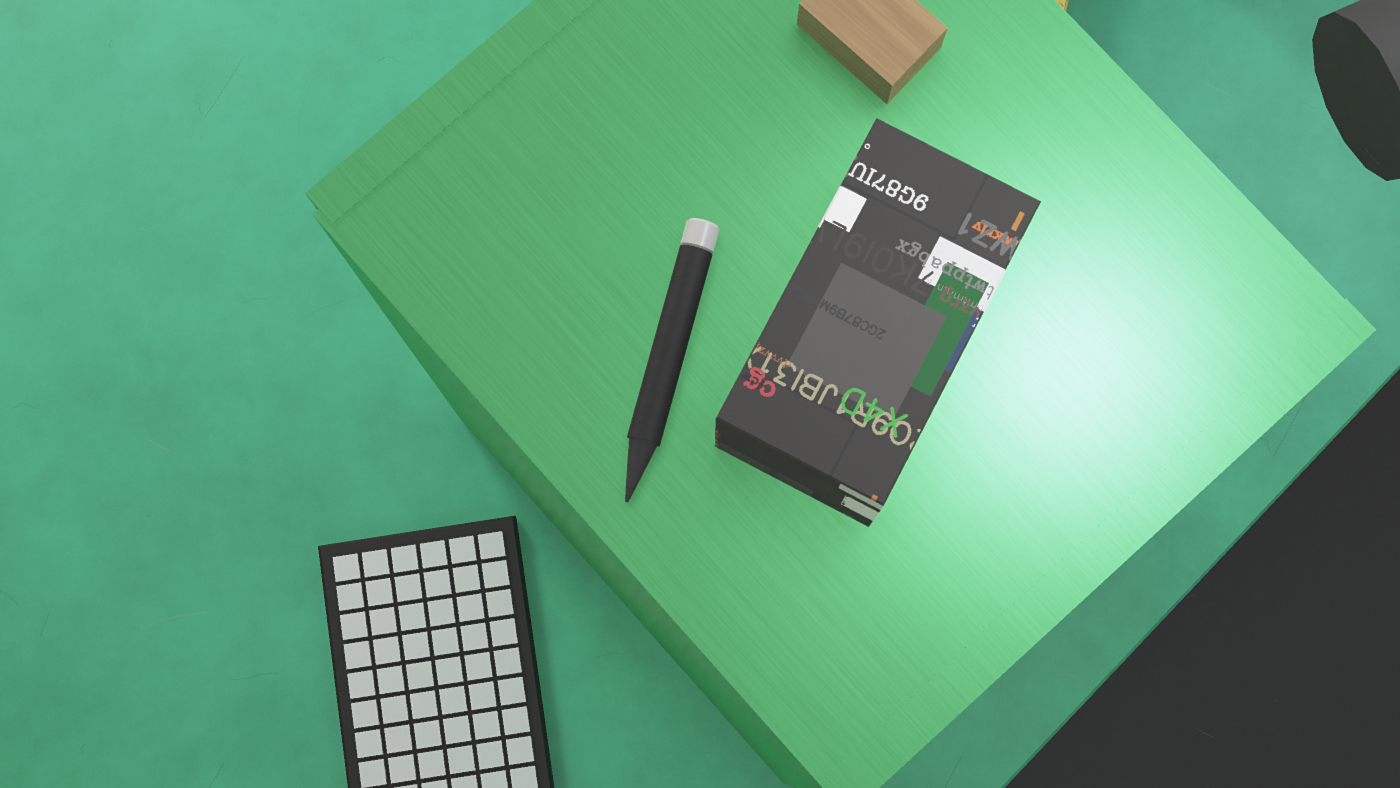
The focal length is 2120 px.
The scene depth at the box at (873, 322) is 79 centimeters.
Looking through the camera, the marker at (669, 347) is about 85 centimeters away.
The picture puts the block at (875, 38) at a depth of 86 centimeters.
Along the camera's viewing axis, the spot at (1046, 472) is 86 centimeters out.
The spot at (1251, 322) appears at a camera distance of 87 centimeters.
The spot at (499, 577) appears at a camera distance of 138 centimeters.
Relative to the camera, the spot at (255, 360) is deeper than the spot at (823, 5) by 55 centimeters.
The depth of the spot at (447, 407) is 141 centimeters.
